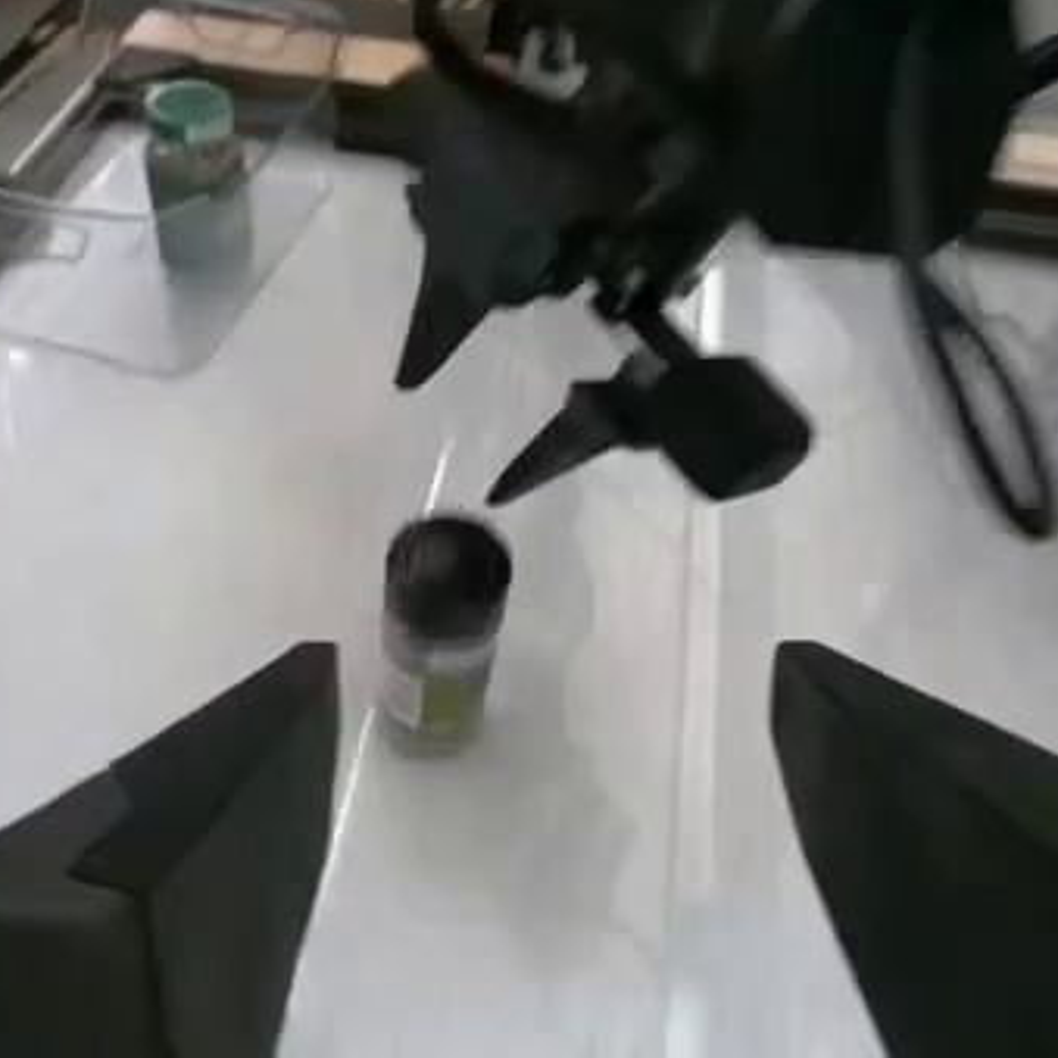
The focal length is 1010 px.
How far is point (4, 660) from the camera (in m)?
0.435
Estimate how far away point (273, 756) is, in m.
0.080
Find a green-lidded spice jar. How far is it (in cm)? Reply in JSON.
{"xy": [198, 182], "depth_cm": 54.6}
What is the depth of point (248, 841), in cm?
7.5
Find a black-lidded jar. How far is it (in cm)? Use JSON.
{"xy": [447, 569], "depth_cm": 34.3}
